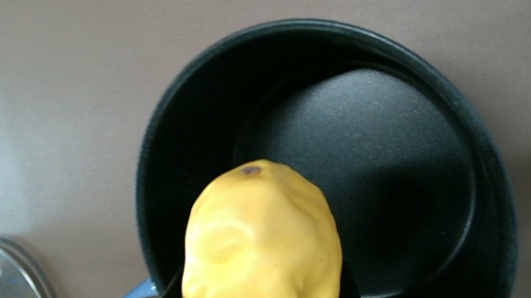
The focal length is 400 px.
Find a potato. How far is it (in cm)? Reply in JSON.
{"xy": [261, 266], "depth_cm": 11.1}
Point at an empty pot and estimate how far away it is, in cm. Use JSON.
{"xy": [376, 163], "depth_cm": 20.4}
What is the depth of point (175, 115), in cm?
19.1
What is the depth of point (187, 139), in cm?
20.1
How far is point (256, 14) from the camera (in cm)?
25.6
